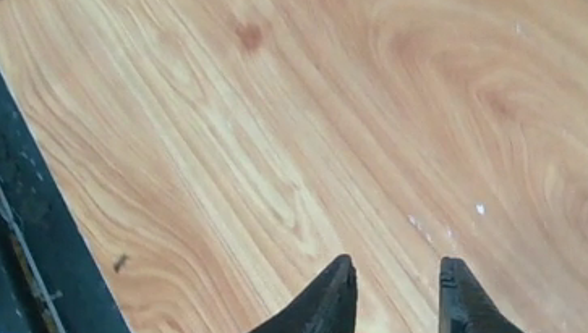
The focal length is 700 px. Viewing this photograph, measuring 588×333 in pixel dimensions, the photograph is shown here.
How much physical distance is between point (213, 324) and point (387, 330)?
0.244 feet

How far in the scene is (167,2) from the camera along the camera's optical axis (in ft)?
1.212

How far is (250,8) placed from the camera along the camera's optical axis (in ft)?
1.119

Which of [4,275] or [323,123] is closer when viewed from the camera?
[323,123]

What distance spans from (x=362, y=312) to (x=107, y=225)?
0.437 feet

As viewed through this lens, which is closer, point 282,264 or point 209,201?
point 282,264

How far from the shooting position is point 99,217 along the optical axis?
335 millimetres

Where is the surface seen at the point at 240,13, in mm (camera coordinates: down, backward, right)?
(-73, -343, -23)

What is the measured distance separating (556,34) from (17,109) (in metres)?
0.279

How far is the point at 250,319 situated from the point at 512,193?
112 millimetres

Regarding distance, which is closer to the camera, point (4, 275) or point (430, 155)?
point (430, 155)

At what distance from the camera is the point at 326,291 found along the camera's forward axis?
4.73 inches

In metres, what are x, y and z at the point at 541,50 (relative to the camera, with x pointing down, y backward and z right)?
(-0.045, -0.258, 0.096)

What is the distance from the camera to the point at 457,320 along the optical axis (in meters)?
0.101

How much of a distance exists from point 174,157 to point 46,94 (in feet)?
0.323

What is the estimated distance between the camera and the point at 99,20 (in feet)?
1.277

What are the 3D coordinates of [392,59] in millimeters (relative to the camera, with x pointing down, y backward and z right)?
(-45, -290, 42)

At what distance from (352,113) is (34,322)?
0.170 meters

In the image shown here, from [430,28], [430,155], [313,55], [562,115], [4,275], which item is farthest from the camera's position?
[4,275]

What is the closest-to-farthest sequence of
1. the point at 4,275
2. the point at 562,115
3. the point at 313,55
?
the point at 562,115 < the point at 313,55 < the point at 4,275

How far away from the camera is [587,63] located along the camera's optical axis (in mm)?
247

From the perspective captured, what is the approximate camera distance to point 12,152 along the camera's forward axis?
38.6 centimetres

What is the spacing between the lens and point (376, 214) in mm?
266
